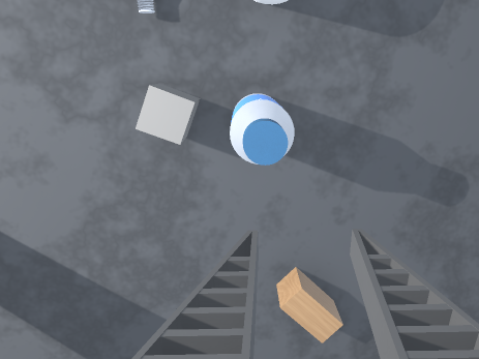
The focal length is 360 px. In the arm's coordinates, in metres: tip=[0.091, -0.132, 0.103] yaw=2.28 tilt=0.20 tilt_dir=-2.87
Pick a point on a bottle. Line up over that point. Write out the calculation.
Bottle: at (261, 132)
Spot straight below the gripper: (273, 155)
Error right in the picture ≈ -0.008 m
Error up in the picture ≈ 0.016 m
Picture right, in the arm's axes = (cos(yaw), sin(yaw)) = (cos(2.28), sin(2.28)) = (-0.651, 0.759)
Picture up, in the arm's axes = (-sin(yaw), cos(yaw)) = (-0.759, -0.651)
Move = error right × picture right + error up × picture up = -0.008 × (-0.651, 0.759) + 0.016 × (-0.759, -0.651) = (-0.007, -0.016) m
Target = tip + move = (0.091, -0.132) + (-0.007, -0.016) = (0.084, -0.148) m
Length of the move = √((-0.007)² + (-0.016)²) = 0.017 m
Lined up before moving (within 0.02 m)? 0.017 < 0.02, so yes
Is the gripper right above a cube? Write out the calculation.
Cube: at (167, 113)
Spot straight below the gripper: (273, 155)
Error right in the picture ≈ -0.084 m
Error up in the picture ≈ 0.020 m
Picture right, in the arm's axes = (cos(yaw), sin(yaw)) = (cos(2.28), sin(2.28)) = (-0.651, 0.759)
Picture up, in the arm's axes = (-sin(yaw), cos(yaw)) = (-0.759, -0.651)
Move = error right × picture right + error up × picture up = -0.084 × (-0.651, 0.759) + 0.020 × (-0.759, -0.651) = (0.040, -0.077) m
Target = tip + move = (0.091, -0.132) + (0.040, -0.077) = (0.131, -0.209) m
Length of the move = √(0.040² + (-0.077)²) = 0.087 m
Lined up (within 0.02 m)? 0.087 ≥ 0.02, so no
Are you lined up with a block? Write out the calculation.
Block: at (308, 305)
Spot straight below the gripper: (273, 155)
Error right in the picture ≈ 0.042 m
Error up in the picture ≈ -0.178 m
Picture right, in the arm's axes = (cos(yaw), sin(yaw)) = (cos(2.28), sin(2.28)) = (-0.651, 0.759)
Picture up, in the arm's axes = (-sin(yaw), cos(yaw)) = (-0.759, -0.651)
Move = error right × picture right + error up × picture up = 0.042 × (-0.651, 0.759) + (-0.178) × (-0.759, -0.651) = (0.108, 0.148) m
Target = tip + move = (0.091, -0.132) + (0.108, 0.148) = (0.199, 0.016) m
Length of the move = √(0.108² + 0.148²) = 0.183 m
Lined up (within 0.02 m)? 0.183 ≥ 0.02, so no
